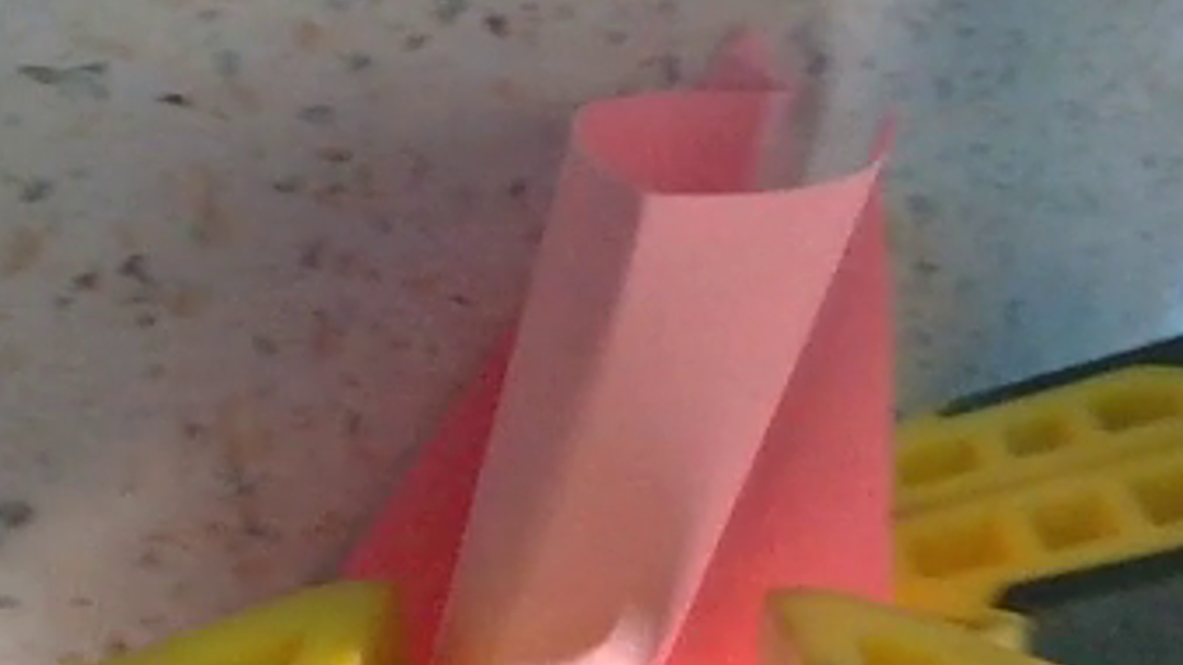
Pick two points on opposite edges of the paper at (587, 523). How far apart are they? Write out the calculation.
True size ≈ 5.3 cm
Edges: (379, 523), (883, 523)
Apparent size = 883 - 379 = 504 px
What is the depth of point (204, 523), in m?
0.118
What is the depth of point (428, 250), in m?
0.130
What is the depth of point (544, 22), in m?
0.137
